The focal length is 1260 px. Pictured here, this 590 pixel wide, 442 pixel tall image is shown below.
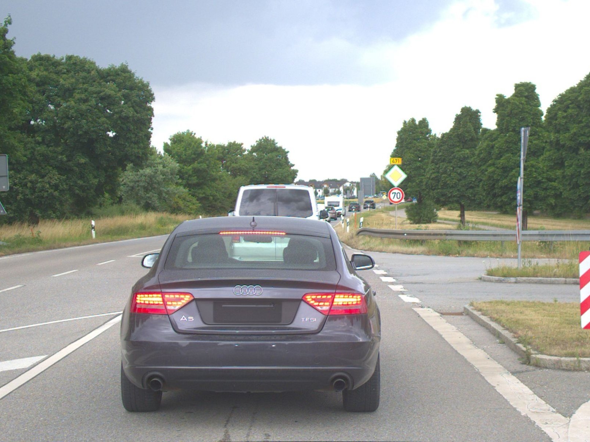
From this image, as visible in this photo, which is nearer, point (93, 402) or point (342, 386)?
point (342, 386)

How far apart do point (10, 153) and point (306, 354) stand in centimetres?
4730

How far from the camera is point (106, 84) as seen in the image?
71.4m

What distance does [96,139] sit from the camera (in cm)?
6973

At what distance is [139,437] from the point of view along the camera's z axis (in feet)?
27.0

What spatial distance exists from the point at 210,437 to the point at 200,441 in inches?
8.3

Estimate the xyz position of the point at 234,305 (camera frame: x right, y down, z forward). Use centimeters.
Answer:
(-38, 53, 805)

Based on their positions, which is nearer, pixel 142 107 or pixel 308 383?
pixel 308 383

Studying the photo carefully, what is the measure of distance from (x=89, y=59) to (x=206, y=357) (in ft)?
217

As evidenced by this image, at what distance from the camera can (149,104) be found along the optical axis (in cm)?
7275

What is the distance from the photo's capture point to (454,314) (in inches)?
692

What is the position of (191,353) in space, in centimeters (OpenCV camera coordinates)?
(-66, 83, 800)

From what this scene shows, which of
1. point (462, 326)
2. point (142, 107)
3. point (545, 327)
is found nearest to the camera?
point (545, 327)

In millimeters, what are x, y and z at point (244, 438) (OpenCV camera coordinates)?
(-324, 1385, 8113)

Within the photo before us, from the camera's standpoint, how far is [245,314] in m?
8.15

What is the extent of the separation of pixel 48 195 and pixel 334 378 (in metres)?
62.2

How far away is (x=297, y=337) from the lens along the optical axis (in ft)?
26.3

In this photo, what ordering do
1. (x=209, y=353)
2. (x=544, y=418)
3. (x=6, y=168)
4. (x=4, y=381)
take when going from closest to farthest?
1. (x=209, y=353)
2. (x=544, y=418)
3. (x=4, y=381)
4. (x=6, y=168)

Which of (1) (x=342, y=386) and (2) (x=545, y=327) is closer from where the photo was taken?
(1) (x=342, y=386)

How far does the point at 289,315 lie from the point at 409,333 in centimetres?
678

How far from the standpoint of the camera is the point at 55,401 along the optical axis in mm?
9620

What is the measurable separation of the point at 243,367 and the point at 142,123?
64.5m

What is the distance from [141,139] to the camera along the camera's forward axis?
71.9 m
